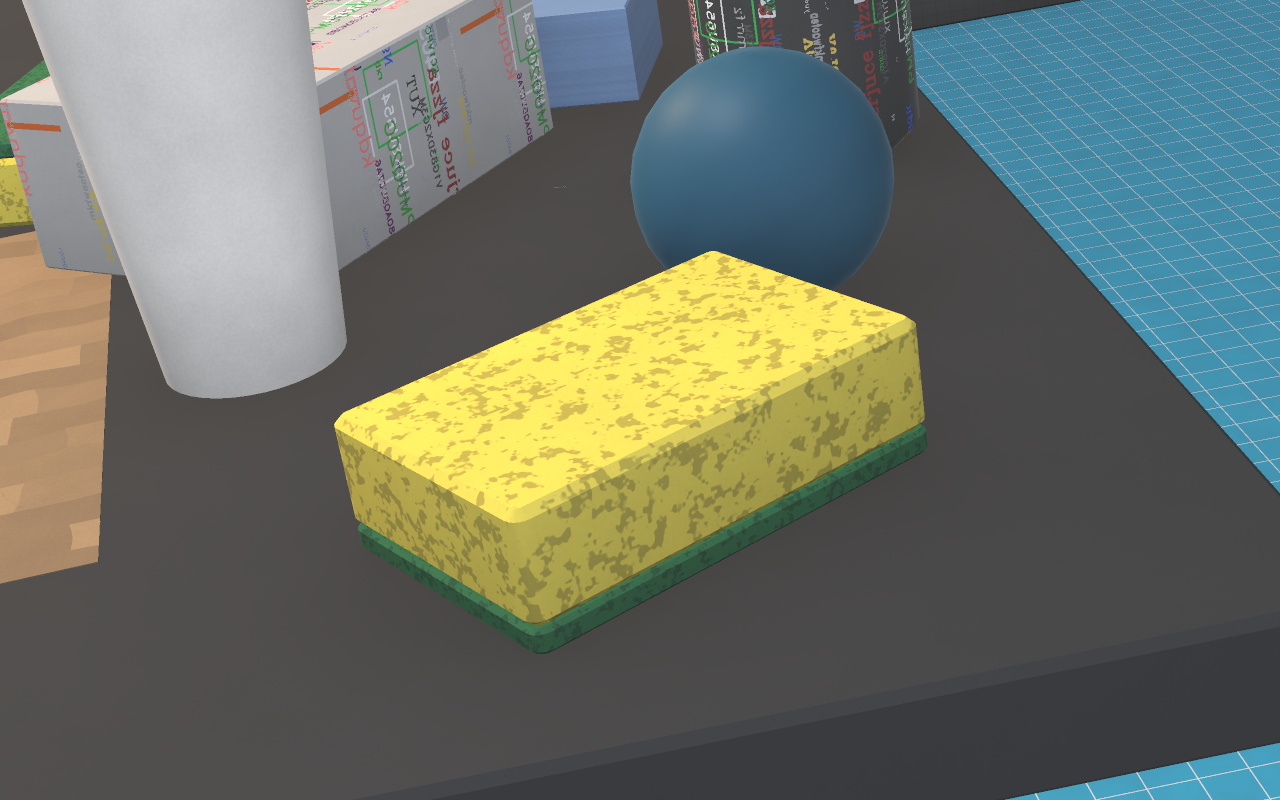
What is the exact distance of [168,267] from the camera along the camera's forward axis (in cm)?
53.8

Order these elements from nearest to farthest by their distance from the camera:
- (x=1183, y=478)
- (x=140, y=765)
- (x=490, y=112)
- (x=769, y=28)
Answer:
1. (x=140, y=765)
2. (x=1183, y=478)
3. (x=769, y=28)
4. (x=490, y=112)

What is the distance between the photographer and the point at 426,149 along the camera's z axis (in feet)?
2.14

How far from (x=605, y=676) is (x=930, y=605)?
0.07 metres

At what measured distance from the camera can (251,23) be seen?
0.51 metres

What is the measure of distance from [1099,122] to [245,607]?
2736 millimetres

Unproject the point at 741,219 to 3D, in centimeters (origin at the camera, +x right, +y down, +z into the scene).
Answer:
(2.4, -4.3, 51.7)

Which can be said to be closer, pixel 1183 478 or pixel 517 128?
pixel 1183 478

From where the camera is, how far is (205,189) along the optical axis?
20.69 inches

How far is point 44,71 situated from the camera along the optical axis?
2.478 ft

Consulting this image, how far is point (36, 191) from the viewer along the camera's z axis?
2.123 ft

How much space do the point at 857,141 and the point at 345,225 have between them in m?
0.17

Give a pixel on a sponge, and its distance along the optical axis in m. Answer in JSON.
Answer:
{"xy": [631, 443], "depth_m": 0.429}

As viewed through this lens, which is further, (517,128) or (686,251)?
(517,128)

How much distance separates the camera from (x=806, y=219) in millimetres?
518

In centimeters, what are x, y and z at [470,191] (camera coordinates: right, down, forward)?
(-5.3, -6.5, 67.0)

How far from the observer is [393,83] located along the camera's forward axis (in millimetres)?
635

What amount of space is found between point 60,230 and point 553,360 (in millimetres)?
242
